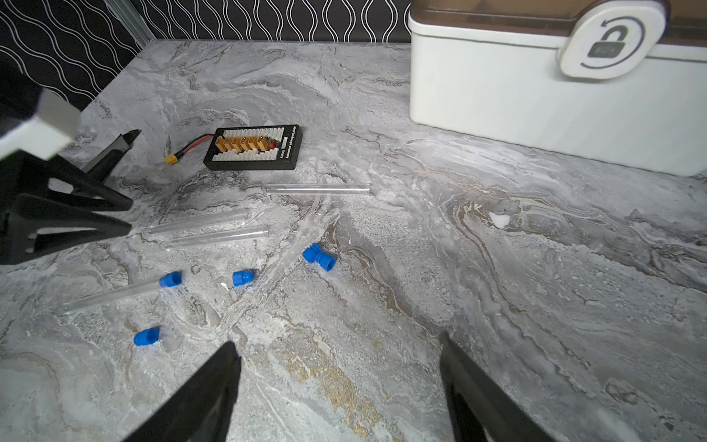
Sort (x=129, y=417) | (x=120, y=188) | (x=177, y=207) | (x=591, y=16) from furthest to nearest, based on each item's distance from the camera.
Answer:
(x=120, y=188) > (x=177, y=207) > (x=129, y=417) > (x=591, y=16)

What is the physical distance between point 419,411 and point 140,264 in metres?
0.372

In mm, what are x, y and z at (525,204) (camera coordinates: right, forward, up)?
(212, 286, 13)

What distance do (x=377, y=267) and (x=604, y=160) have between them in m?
0.289

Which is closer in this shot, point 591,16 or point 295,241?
point 591,16

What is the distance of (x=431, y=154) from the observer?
34.0 centimetres

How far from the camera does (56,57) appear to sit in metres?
0.546

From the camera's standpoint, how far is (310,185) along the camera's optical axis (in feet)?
1.127

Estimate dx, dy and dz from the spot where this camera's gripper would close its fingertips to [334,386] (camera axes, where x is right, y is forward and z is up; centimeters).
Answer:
(-0.8, 14.0, -10.0)

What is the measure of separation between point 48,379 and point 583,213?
0.626m

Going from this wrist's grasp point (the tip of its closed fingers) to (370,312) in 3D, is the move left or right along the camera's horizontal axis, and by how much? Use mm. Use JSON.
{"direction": "right", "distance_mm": 28}

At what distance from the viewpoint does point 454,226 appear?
0.288 metres

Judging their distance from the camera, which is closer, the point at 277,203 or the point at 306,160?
the point at 277,203

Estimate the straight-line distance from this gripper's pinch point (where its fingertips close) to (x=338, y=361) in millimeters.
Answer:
171

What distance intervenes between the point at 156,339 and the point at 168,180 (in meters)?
0.229

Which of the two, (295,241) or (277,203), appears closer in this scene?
(295,241)

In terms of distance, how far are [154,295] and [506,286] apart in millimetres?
407

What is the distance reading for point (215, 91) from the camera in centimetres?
49.0

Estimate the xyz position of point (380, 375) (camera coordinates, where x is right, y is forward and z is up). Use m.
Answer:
(0.035, 0.234, -0.140)

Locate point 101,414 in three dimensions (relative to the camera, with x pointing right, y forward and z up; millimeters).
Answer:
(-250, 257, -192)

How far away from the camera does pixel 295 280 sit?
0.948ft

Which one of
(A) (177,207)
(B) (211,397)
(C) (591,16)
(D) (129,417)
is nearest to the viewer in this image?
(B) (211,397)

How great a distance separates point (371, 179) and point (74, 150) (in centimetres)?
57.4

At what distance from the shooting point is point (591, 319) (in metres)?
0.227

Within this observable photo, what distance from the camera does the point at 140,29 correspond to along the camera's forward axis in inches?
26.34

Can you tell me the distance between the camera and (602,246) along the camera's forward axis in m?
0.253

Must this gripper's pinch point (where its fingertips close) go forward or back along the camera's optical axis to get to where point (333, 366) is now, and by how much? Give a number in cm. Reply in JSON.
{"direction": "forward", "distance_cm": 14.8}
